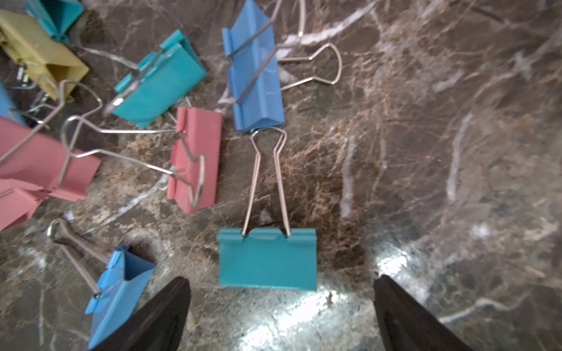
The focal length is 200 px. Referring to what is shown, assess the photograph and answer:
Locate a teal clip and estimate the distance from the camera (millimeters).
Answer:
[268, 257], 99 millimeters

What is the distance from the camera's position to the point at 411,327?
70 mm

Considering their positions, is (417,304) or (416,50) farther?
(416,50)

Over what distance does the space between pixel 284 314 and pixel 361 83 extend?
0.430 feet

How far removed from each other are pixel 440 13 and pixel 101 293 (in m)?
0.249

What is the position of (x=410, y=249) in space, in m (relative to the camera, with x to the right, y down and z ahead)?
(0.071, 0.037, 0.106)

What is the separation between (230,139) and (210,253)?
0.221ft

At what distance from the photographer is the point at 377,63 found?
0.103 metres

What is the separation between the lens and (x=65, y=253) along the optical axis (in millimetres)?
140

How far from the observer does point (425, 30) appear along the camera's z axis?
0.099m

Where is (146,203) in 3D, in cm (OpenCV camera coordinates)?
(-8.6, 1.7, 12.8)

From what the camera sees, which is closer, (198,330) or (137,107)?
(137,107)

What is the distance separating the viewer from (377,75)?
10.3 cm

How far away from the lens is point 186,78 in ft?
0.354

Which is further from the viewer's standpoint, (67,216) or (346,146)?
(67,216)

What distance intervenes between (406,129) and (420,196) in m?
0.034

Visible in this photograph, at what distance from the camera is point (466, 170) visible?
10.0cm

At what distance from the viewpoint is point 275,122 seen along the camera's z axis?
0.337ft
